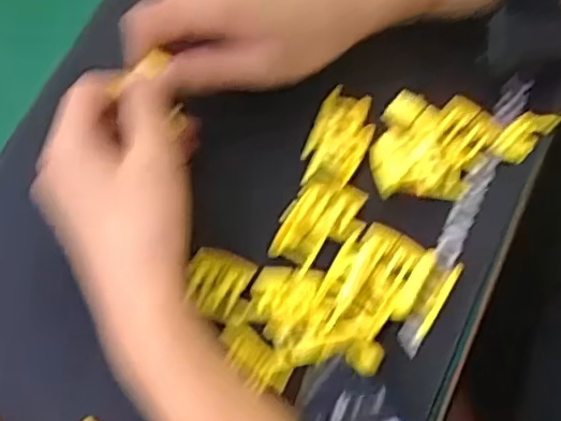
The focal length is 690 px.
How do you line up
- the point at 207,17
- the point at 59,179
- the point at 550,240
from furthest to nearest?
the point at 550,240 > the point at 207,17 > the point at 59,179

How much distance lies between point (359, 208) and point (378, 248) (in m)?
0.027

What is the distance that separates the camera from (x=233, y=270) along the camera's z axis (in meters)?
0.400

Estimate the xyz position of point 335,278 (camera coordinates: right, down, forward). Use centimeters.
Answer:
(3.1, 3.9, 39.2)

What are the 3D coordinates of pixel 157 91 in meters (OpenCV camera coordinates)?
(-0.068, -0.065, 0.381)

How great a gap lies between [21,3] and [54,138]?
1.016m

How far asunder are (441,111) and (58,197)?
0.749ft

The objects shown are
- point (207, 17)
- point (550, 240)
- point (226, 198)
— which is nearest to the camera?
point (207, 17)

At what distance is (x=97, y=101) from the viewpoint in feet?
1.230

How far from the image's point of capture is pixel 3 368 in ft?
1.296

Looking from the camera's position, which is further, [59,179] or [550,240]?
[550,240]

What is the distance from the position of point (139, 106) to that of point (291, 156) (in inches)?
9.62

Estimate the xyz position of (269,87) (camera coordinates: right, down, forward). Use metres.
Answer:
(-0.006, -0.073, 0.407)

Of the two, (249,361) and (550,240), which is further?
(550,240)

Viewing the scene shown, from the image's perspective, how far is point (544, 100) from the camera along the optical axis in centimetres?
44.4

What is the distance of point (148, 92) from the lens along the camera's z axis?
38.0 cm

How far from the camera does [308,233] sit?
0.403 meters

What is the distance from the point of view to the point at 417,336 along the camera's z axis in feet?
1.273

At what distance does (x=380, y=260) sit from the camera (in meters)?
0.394

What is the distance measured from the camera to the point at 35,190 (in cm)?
36.4

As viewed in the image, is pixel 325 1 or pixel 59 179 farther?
pixel 325 1

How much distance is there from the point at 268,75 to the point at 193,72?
0.146ft

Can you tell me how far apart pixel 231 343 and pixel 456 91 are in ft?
0.692
